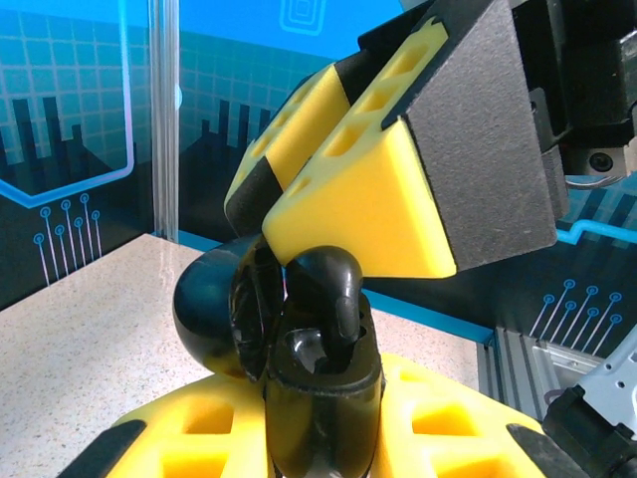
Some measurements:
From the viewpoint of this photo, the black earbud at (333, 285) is 7.5 centimetres away.
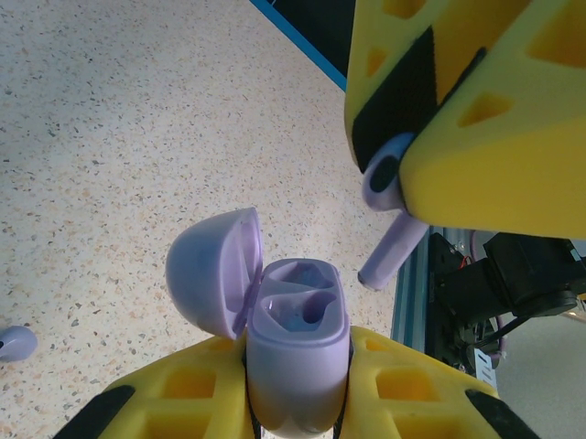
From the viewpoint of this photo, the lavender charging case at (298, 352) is 6.0 centimetres away.
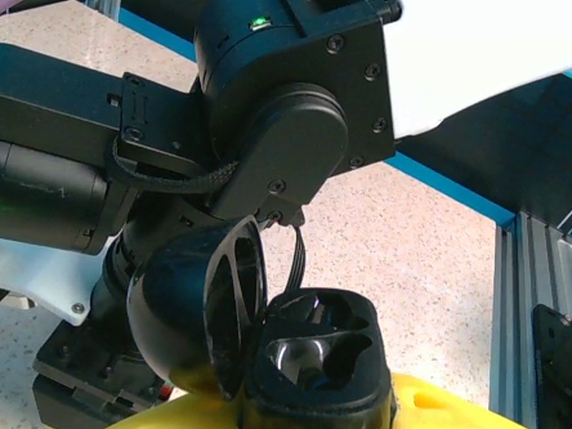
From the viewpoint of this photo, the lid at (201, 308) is 7.1 centimetres away.
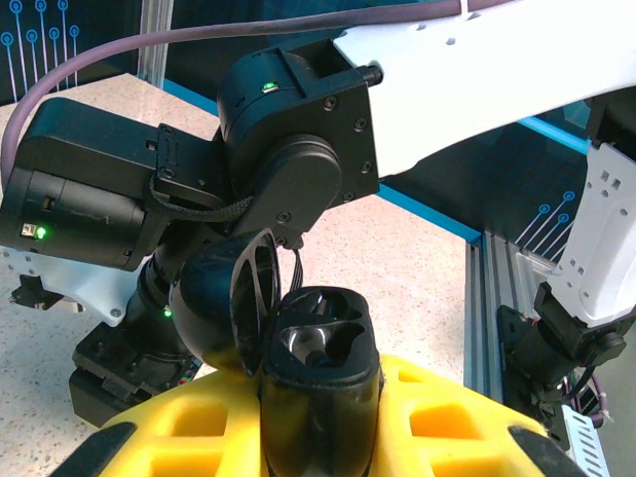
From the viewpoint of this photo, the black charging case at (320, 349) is 7.6 centimetres away.
